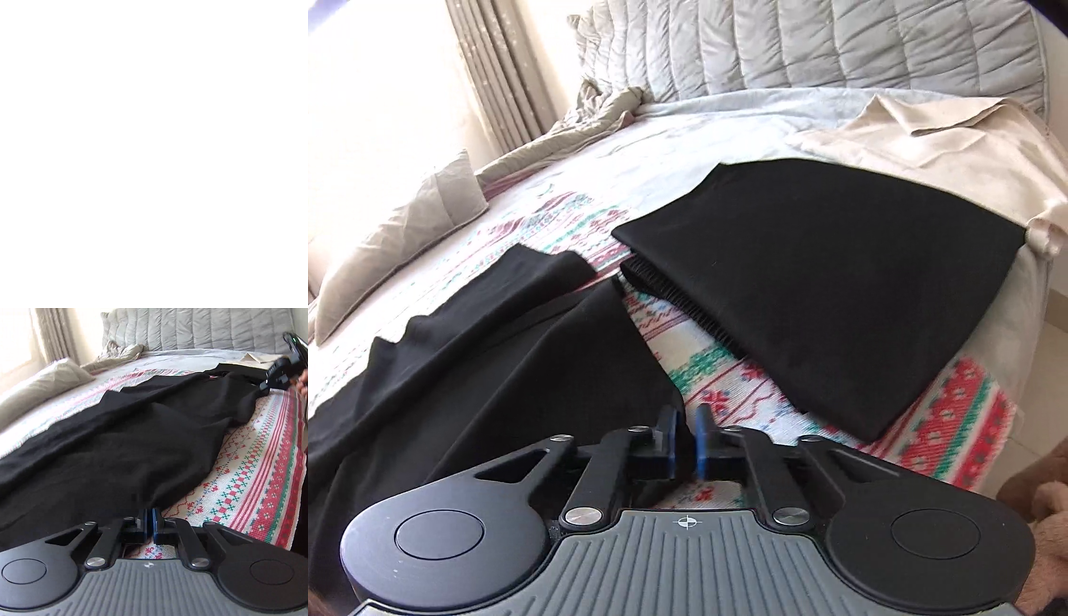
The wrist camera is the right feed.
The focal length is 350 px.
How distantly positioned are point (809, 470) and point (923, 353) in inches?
4.22

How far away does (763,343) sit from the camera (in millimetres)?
172

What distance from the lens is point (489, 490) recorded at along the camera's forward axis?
0.185 ft

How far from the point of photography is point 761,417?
0.532ft

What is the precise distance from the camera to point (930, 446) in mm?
123

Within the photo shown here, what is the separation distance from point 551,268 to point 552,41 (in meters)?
2.17

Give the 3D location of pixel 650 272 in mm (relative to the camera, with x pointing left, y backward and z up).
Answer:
(30, -255, 40)

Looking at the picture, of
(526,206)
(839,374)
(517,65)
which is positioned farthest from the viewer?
(517,65)

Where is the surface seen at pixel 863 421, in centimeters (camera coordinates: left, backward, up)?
(-7.1, -13.0, -3.8)

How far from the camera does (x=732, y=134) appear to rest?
0.57 metres

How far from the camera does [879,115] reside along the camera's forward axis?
41.2 cm

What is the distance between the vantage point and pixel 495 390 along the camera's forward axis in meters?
0.21

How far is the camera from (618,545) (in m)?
0.05

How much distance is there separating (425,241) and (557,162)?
443mm

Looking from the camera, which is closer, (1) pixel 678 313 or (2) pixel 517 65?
(1) pixel 678 313

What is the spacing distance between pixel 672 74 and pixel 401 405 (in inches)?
40.92

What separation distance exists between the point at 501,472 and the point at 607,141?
1031 mm

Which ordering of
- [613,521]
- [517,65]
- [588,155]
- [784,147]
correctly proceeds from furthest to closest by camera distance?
[517,65], [588,155], [784,147], [613,521]

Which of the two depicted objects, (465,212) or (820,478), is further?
(465,212)

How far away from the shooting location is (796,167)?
334 mm

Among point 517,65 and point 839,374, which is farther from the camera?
point 517,65

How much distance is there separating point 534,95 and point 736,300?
244.4cm

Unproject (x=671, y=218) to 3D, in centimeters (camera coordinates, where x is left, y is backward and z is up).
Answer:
(1.9, -32.2, 10.4)
